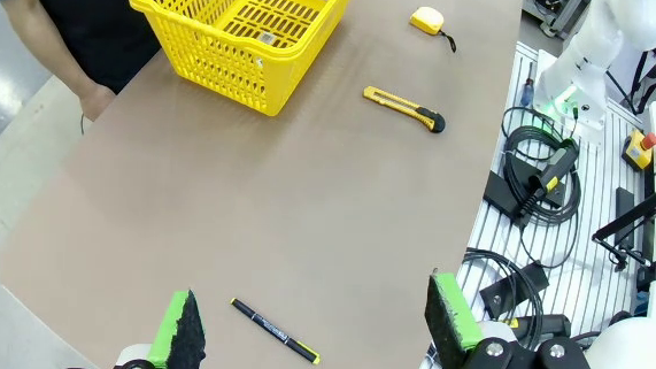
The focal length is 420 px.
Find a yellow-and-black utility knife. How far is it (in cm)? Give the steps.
Location: (427, 116)
Endpoints: (368, 87), (444, 127)
Apparent size = sqrt((444 - 368)**2 + (127 - 87)**2) = 86 px
Physical size ~ 14.2 cm
Depth = focal length * physical size / apparent size = 420 * 14.2 / 86 = 69.3 cm
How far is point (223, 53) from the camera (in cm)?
51.8
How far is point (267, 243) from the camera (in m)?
0.549
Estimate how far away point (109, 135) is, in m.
0.610
